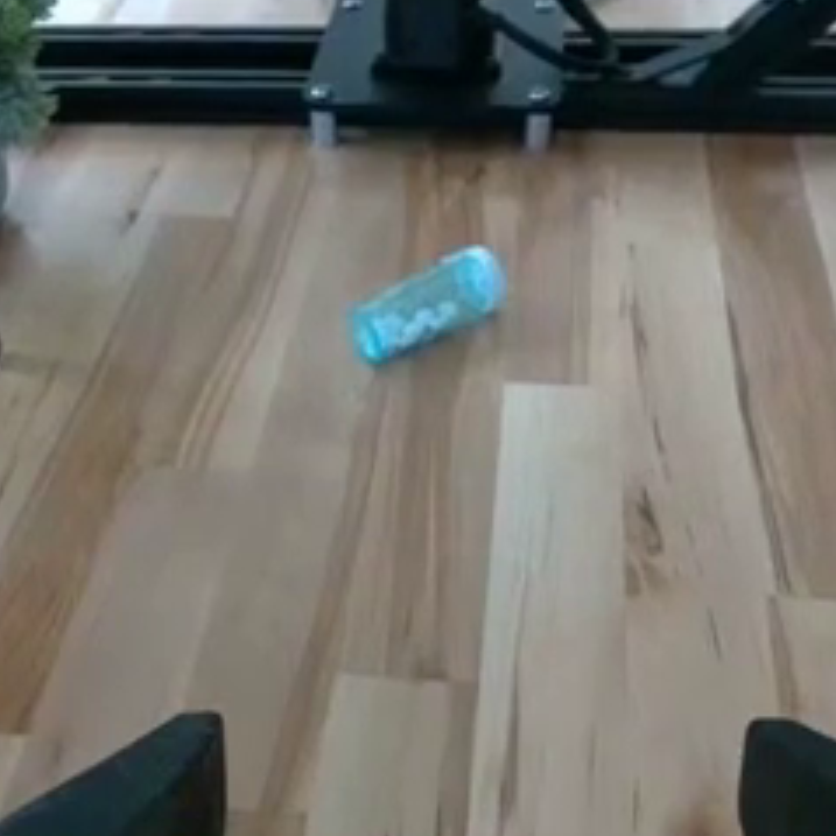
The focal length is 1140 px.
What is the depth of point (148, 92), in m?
0.587
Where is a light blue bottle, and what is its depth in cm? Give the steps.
Pixel: (438, 302)
Edge pixels: (357, 341), (501, 269)
Size in pixels = √((501 - 357)² + (341 - 269)²) = 161 px
True size ≈ 6.6 cm
Distance = focal length × true size / size in pixels = 1140 × 6.6 / 161 = 46.7 cm
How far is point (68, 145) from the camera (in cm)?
58.4
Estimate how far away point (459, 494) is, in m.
0.399
